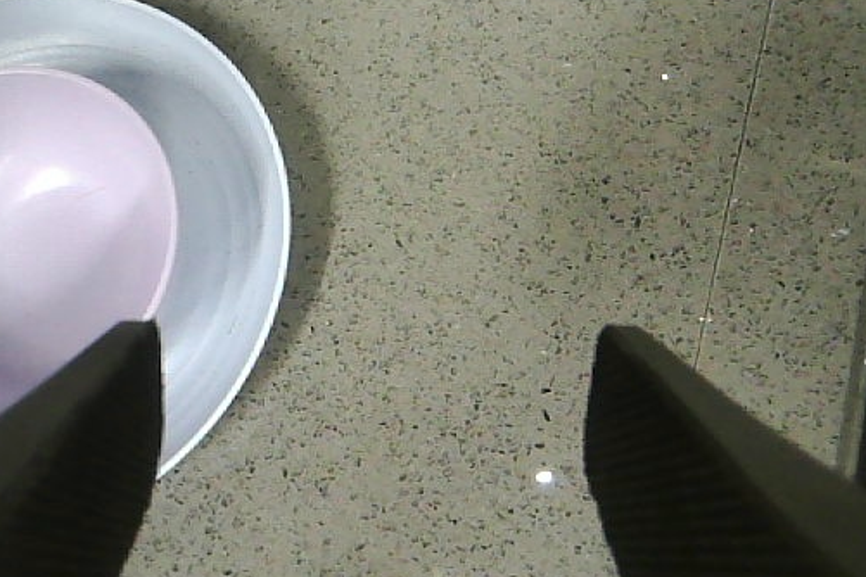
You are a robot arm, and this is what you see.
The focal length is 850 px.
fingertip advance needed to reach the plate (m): 0.251
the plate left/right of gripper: left
